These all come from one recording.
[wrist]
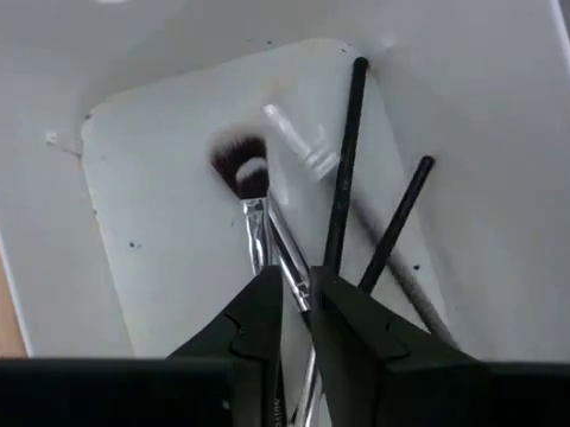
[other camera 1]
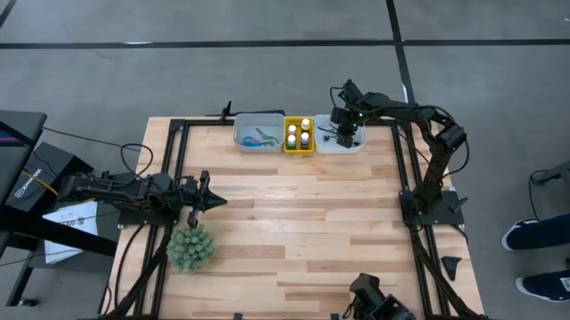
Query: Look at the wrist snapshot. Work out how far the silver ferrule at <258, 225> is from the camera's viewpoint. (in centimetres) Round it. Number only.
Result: 14
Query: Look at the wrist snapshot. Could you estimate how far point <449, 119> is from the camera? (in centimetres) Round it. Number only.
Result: 13
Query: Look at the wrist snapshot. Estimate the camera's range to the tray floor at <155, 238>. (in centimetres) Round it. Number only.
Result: 15
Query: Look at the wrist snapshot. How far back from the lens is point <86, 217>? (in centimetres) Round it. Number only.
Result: 14
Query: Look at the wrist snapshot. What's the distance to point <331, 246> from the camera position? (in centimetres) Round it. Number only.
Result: 15
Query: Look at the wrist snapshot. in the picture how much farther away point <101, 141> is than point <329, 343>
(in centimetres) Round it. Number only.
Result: 6
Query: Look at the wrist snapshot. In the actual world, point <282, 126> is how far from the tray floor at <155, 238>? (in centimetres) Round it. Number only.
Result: 7
